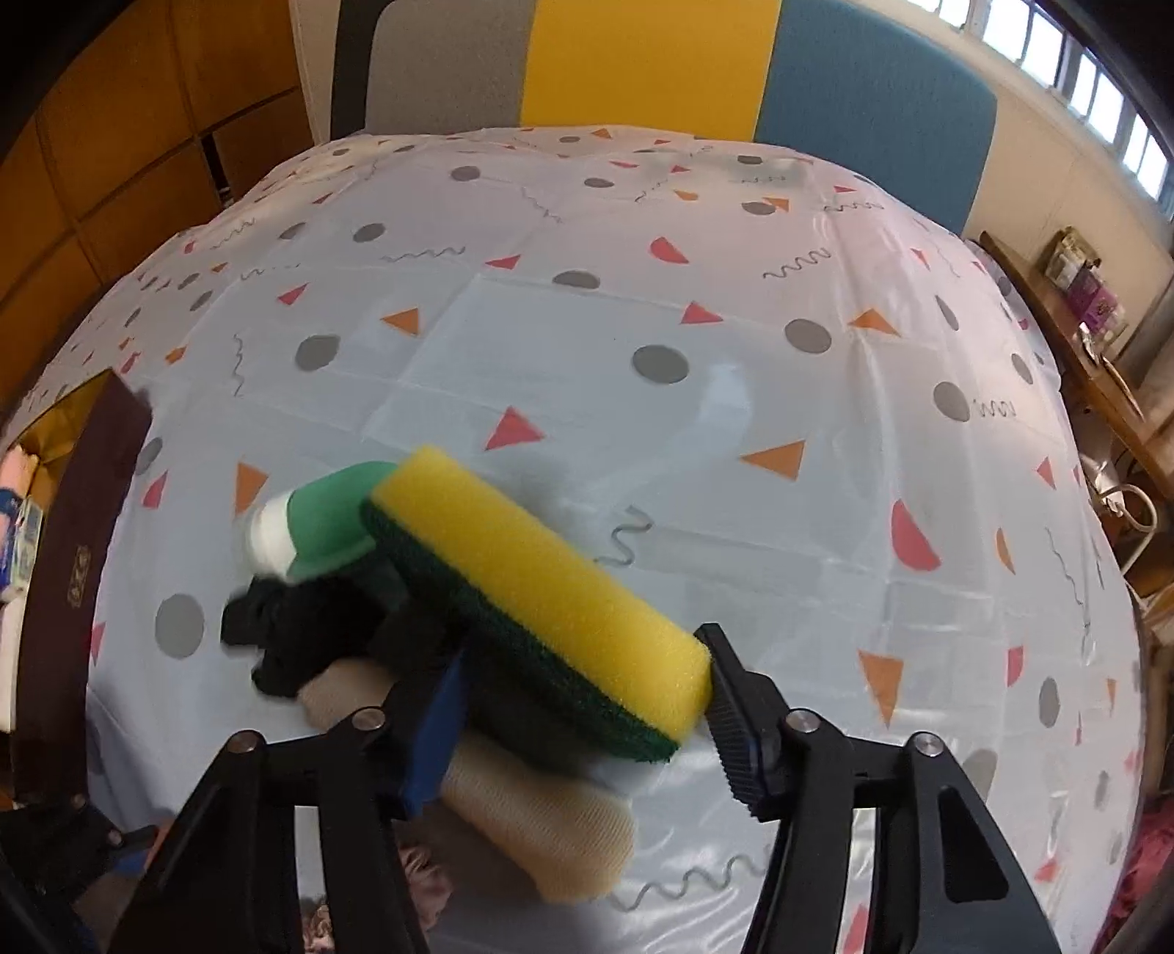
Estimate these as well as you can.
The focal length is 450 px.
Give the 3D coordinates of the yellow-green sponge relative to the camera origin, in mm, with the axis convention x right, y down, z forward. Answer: (5, 31, 91)
